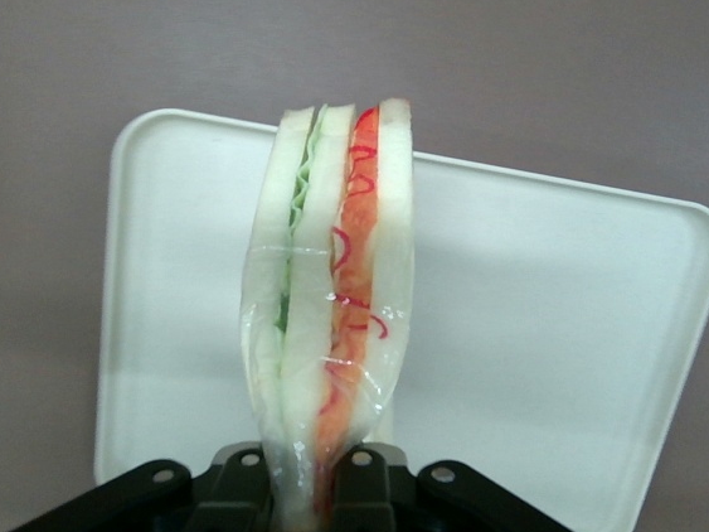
- Distance of the sandwich @ (329, 322) from camera < 10 inches?
- Yes.
- The spot at (231, 38) — depth? [inches]
- Around 10.9 inches.
- For this image, determine the depth of the spot at (707, 338). [inches]
- 13.0 inches or so.
- Need depth of the spot at (163, 72) from the camera. [inches]
- Close to 11.0 inches.
- How far off is the spot at (612, 419) from whoever took this picture? [inches]
- It's about 13.4 inches away.
- How far into the scene is the spot at (297, 511), counting from the camera? [inches]
- Close to 4.3 inches.
- Need the farther of the spot at (365, 236) and the spot at (372, 464) from the camera.
- My answer is the spot at (365, 236).
